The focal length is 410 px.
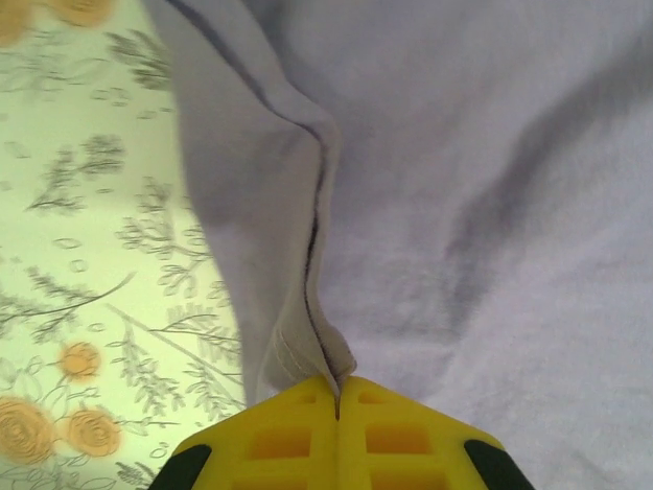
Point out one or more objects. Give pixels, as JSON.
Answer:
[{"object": "purple cloth", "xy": [306, 347]}]

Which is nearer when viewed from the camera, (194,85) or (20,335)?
(194,85)

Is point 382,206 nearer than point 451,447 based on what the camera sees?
No

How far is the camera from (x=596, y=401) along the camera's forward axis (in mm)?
176

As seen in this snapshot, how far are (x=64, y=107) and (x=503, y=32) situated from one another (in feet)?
0.599

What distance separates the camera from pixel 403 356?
0.176 meters

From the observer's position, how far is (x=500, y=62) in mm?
154

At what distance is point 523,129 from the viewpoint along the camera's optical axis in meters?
0.158

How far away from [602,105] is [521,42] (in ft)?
0.128

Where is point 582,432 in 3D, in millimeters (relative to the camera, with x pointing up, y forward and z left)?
(-84, 179, -115)

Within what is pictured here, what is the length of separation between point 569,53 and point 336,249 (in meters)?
0.117

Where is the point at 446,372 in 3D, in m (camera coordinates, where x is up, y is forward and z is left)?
(-0.056, 0.177, -0.053)

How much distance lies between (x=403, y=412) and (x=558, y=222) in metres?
0.125

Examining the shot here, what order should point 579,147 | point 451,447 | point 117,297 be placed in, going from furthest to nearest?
point 117,297 → point 579,147 → point 451,447

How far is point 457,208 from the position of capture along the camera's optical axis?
0.166 meters

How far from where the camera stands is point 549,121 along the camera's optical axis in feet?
0.512

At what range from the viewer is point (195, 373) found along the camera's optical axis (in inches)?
7.57

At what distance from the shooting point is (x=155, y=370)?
0.194 meters
